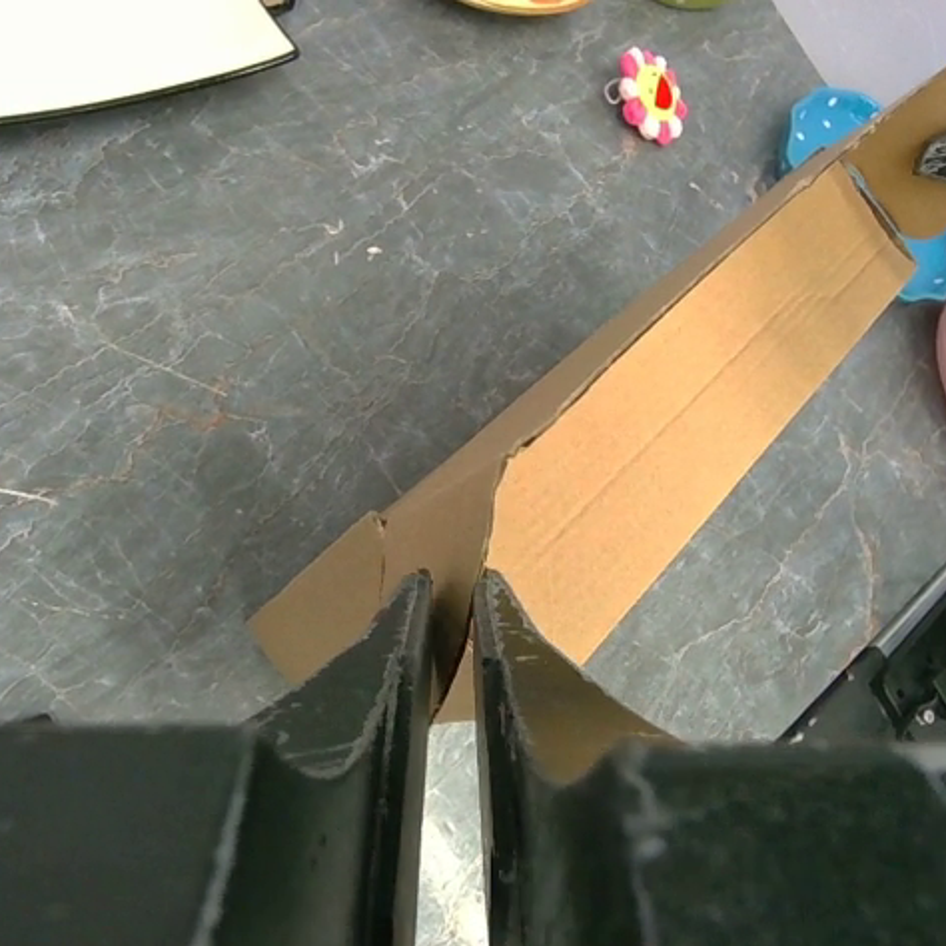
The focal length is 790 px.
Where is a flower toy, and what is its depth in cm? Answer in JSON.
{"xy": [645, 90], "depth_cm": 53.8}
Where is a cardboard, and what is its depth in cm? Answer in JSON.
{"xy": [597, 473], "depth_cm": 21.3}
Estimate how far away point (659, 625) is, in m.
0.43
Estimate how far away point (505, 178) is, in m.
0.49
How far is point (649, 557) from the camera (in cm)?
21.9
